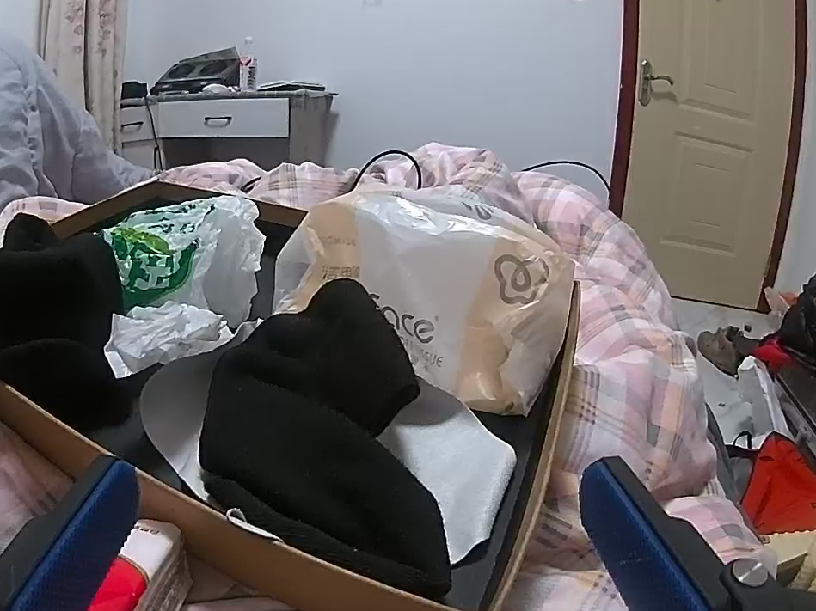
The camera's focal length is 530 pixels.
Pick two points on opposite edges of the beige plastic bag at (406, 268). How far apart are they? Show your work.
Actual size: about 13.9 cm
Edge pixels: (306, 218), (560, 346)
Apparent size = sqrt((560 - 306)^2 + (346 - 218)^2) = 284 px
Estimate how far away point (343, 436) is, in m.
0.180
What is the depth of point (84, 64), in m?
1.748
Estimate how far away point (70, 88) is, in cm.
170.1
